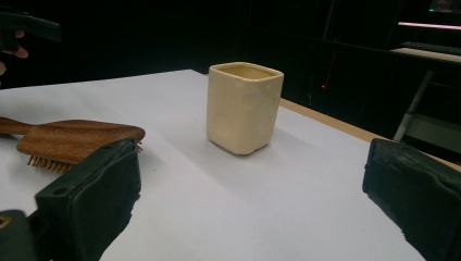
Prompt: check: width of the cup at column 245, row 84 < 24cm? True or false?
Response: True

